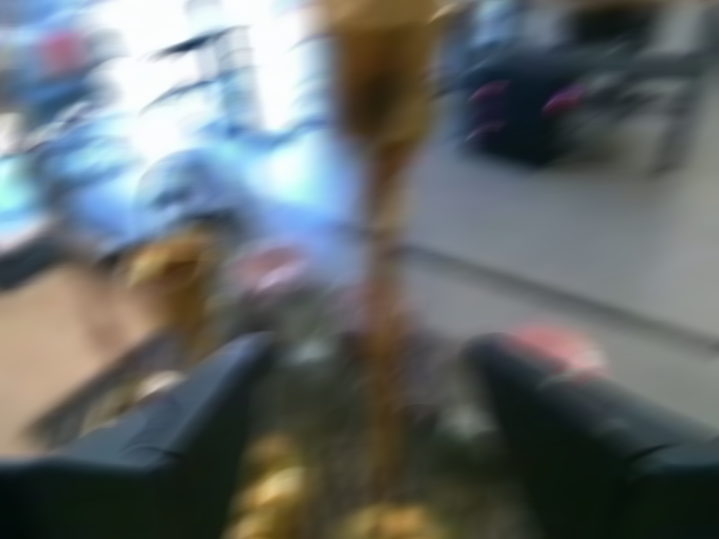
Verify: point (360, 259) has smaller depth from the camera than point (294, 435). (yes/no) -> No
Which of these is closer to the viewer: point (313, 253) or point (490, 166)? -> point (313, 253)
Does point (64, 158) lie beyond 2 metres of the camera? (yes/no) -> Yes
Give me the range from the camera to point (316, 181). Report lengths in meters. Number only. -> 2.9
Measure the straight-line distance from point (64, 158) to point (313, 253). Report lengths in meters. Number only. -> 2.0
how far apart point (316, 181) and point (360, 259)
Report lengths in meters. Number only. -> 0.8
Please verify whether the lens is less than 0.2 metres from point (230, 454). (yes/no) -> Yes
